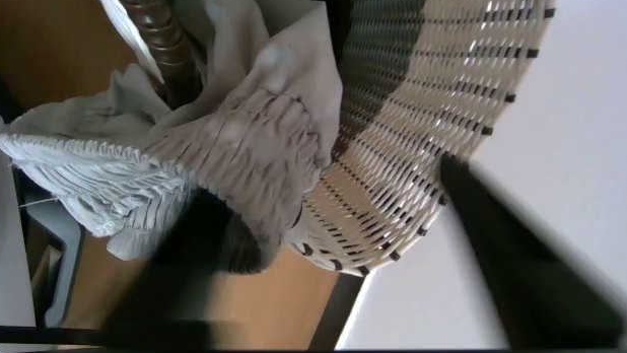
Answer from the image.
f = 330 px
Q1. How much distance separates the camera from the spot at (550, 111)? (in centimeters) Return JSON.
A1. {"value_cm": 55.0}

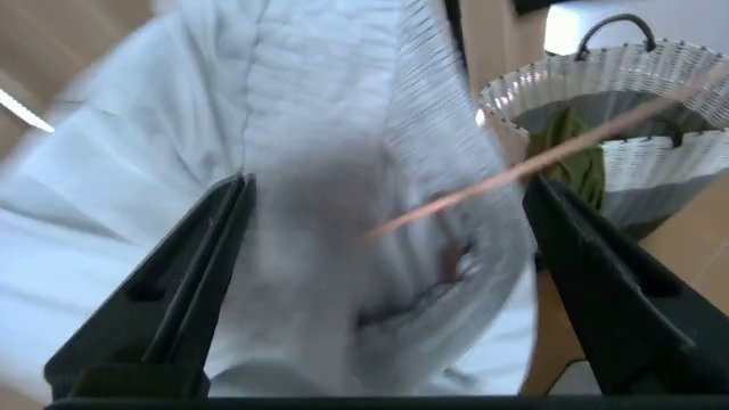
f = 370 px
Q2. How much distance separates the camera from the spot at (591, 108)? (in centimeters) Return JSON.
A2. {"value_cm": 92.8}

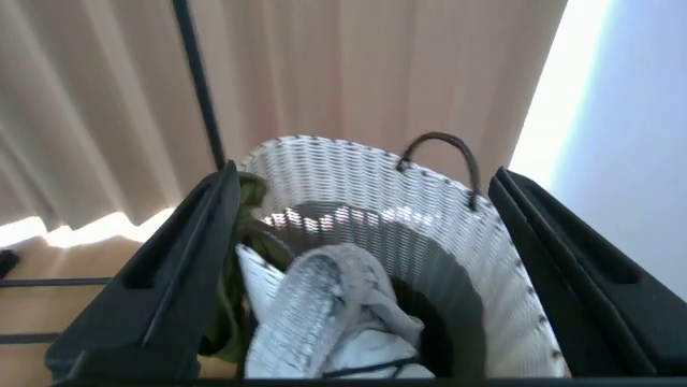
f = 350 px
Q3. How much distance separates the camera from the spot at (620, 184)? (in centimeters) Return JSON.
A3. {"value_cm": 67.0}

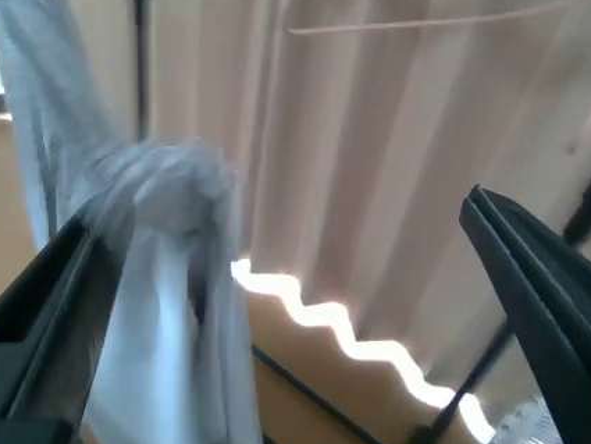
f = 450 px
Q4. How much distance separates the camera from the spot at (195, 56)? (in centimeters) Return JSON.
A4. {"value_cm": 98.5}

